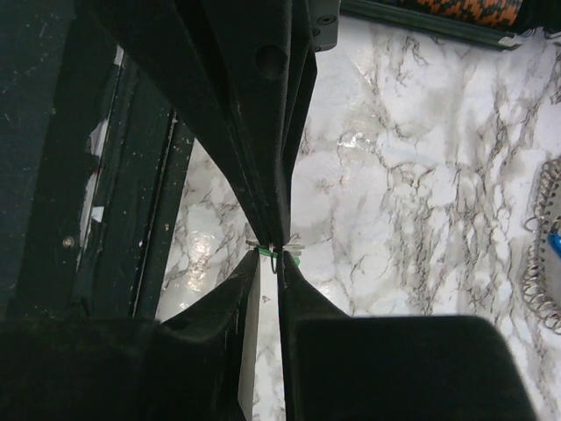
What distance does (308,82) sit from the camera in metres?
0.144

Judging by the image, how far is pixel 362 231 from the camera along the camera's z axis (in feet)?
1.152

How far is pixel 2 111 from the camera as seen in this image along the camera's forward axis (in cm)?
35.8

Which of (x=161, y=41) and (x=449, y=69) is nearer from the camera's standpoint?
(x=161, y=41)

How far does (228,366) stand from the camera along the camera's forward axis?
94 mm

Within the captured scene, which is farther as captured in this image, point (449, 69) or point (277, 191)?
point (449, 69)

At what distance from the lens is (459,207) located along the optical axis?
0.349 metres

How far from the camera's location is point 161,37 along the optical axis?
0.078 meters

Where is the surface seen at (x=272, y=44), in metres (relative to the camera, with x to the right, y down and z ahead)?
(-0.003, -0.040, 0.081)

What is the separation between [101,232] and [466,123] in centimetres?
39.5

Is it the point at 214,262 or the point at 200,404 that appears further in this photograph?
the point at 214,262

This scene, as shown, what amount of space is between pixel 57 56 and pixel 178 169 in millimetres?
174

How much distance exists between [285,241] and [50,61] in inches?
14.45

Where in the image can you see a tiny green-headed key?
(267,253)

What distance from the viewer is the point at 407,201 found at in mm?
350

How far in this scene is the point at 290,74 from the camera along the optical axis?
120mm

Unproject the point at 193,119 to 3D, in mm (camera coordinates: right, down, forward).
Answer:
(-26, -27, 100)

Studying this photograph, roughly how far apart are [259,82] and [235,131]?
0.019 meters
